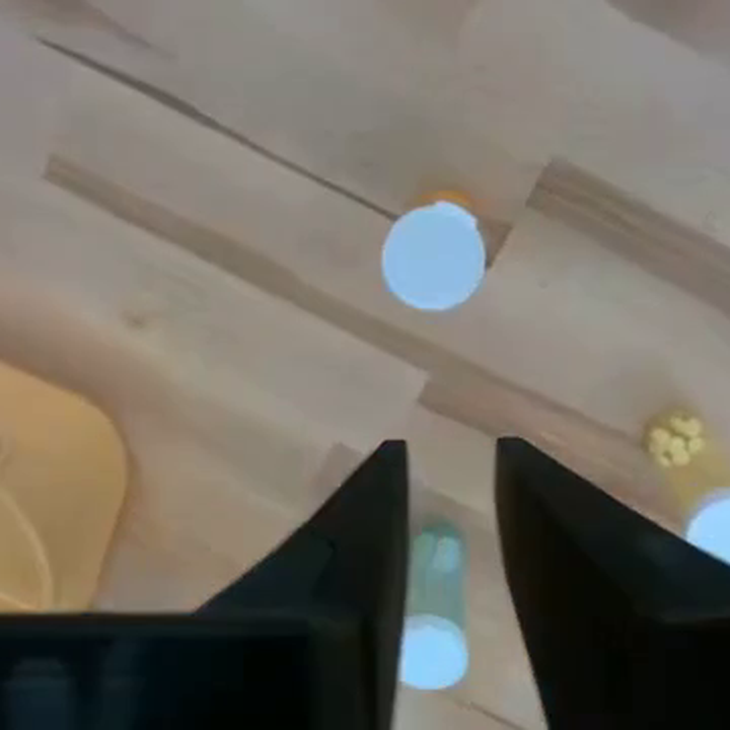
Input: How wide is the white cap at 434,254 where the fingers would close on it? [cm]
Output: approx. 2.5 cm
